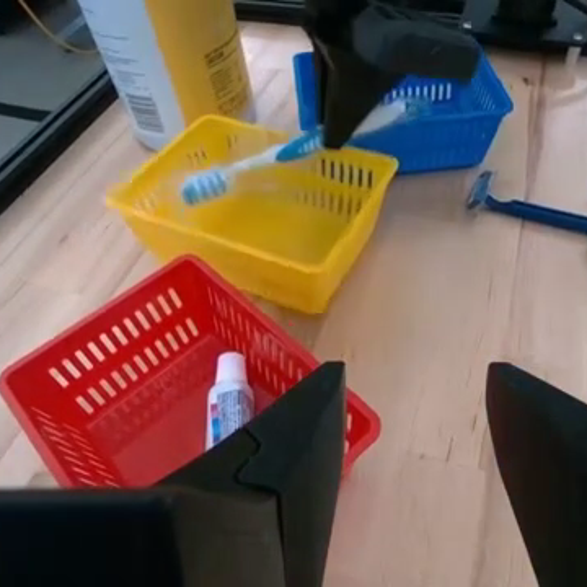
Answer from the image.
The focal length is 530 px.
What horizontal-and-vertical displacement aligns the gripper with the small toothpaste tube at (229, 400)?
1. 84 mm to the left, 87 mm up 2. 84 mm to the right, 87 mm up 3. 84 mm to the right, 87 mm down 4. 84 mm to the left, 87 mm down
4. 84 mm to the left, 87 mm down
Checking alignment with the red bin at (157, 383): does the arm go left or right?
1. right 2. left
2. left
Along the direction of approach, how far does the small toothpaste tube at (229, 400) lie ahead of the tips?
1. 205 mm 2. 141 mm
2. 141 mm
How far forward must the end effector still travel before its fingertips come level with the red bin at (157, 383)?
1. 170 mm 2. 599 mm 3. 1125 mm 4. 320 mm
1. 170 mm
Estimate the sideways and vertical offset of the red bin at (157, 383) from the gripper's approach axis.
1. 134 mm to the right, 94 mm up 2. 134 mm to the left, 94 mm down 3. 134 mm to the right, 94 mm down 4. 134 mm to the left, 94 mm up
2. 134 mm to the left, 94 mm down
